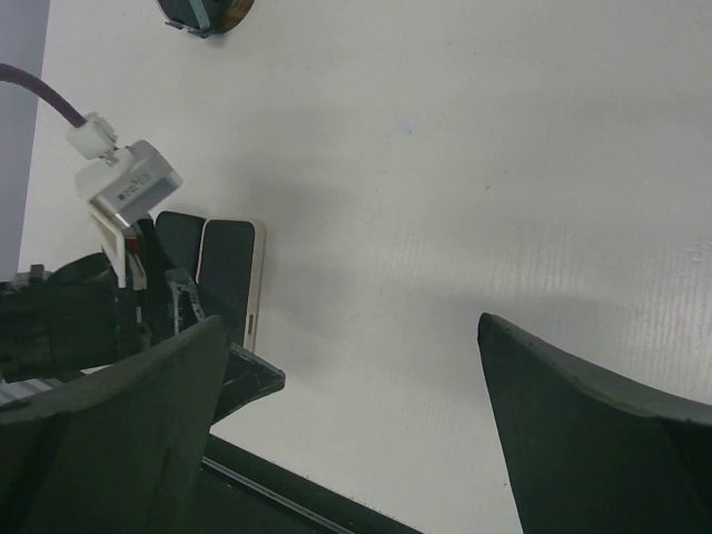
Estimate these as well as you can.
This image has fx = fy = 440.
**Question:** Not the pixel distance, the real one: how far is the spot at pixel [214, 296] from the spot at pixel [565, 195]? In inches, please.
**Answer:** Around 12.5 inches, point to point.

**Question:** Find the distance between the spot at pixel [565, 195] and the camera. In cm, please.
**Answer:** It's about 28.3 centimeters away.

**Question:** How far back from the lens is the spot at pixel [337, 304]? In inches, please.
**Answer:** It's 14.4 inches away.

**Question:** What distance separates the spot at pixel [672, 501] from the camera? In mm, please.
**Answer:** Its depth is about 60 millimeters.

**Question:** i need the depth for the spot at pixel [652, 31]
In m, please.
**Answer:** It's about 0.263 meters away.

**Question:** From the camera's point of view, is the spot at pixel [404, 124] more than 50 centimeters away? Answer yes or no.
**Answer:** no

